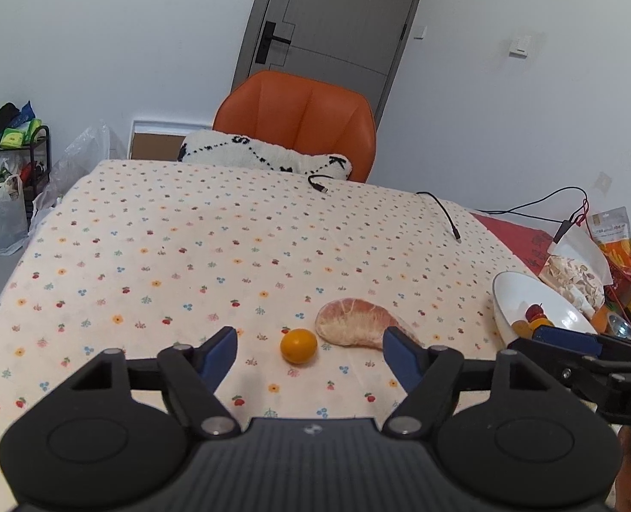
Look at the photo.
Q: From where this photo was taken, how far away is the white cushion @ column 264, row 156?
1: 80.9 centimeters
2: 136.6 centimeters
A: 1
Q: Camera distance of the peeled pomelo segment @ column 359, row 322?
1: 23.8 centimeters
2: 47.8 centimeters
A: 1
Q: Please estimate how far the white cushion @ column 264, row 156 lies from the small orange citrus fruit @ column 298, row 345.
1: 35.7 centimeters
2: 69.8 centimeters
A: 2
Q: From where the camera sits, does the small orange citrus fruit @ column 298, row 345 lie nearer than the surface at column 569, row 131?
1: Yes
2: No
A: 1
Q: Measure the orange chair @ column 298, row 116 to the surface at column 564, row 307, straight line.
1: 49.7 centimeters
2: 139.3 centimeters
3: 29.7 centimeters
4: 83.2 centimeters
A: 4
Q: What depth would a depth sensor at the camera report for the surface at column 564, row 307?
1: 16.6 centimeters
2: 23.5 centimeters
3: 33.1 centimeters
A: 3
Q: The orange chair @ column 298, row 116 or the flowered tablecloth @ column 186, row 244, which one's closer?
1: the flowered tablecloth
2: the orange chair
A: 1
